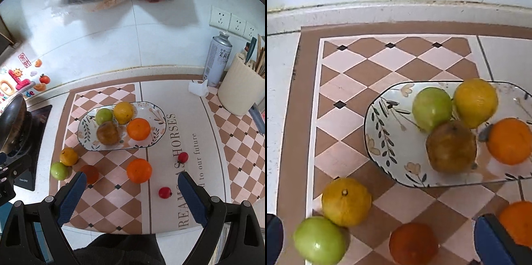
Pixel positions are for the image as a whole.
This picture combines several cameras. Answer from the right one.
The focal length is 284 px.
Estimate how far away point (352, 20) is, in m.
0.49
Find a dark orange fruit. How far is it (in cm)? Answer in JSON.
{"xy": [413, 244], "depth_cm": 27.9}
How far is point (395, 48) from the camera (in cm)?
46.7
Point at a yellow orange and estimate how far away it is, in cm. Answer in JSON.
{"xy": [346, 201], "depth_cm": 29.8}
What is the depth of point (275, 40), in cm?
48.7
